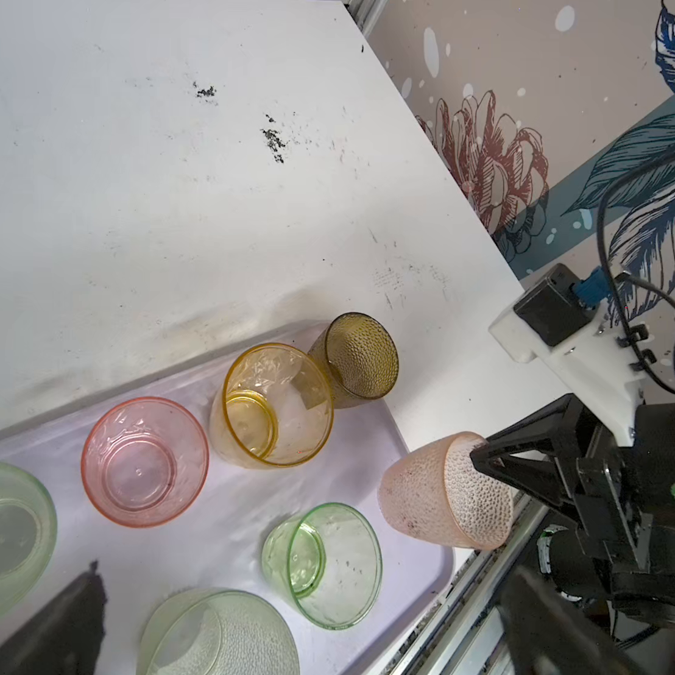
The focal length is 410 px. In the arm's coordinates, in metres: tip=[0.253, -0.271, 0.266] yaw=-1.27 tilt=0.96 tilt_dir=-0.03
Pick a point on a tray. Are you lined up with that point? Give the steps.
Tray: pixel (202, 551)
Where the gripper would land if it went straight down: (155, 567)
Error right in the picture ~ 0.034 m
Error up in the picture ~ 0.011 m
Picture right, in the arm's axes = (cos(yaw), sin(yaw)) = (cos(-1.27), sin(-1.27)) = (0.296, -0.955)
Picture up, in the arm's axes = (-sin(yaw), cos(yaw)) = (0.955, 0.296)
Move = error right * picture right + error up * picture up = 0.034 * (0.296, -0.955) + 0.011 * (0.955, 0.296) = (0.021, -0.029) m
Goal = tip + move = (0.253, -0.271) + (0.021, -0.029) = (0.274, -0.300) m
Length of the move = sqrt(0.021**2 + (-0.029)**2) = 0.036 m
Lined up (within 0.02 m)? 0.036 >= 0.02, so no
